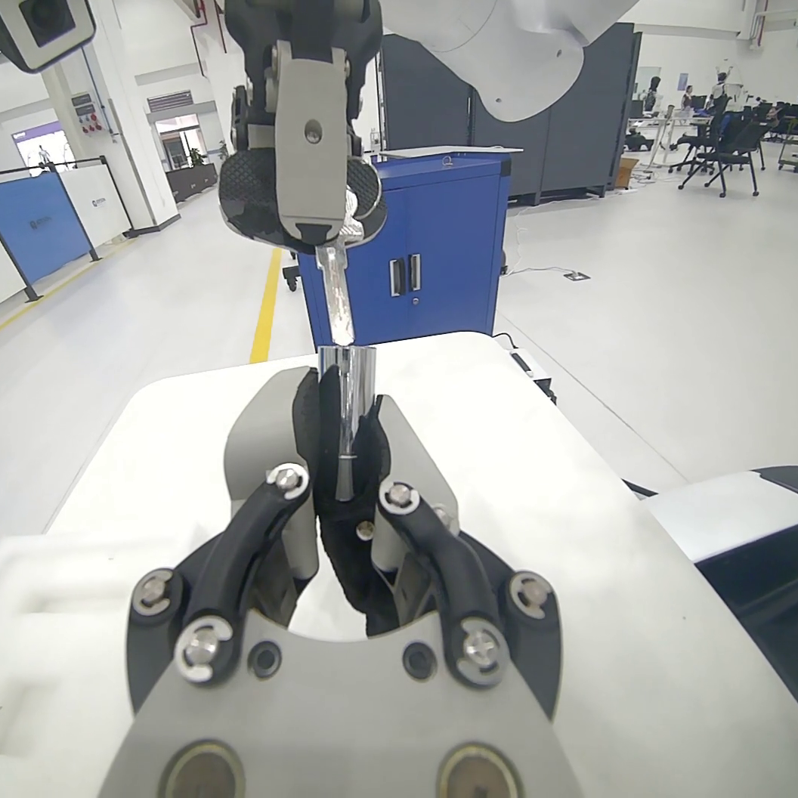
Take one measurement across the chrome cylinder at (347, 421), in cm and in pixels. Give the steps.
Real size ≈ 4.9 cm
Edge pixels: (347, 346), (347, 500)
Size in the image = 500 - 346 = 154 px
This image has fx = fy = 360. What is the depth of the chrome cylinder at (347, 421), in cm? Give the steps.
Depth = focal length × real size / size in the image = 360 × 4.9 / 154 = 11.5 cm
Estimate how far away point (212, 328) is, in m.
2.33
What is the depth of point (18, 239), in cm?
346.9
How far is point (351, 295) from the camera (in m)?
1.13
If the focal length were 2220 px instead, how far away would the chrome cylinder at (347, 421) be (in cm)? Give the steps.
Depth = focal length × real size / size in the image = 2220 × 4.9 / 154 = 70.6 cm
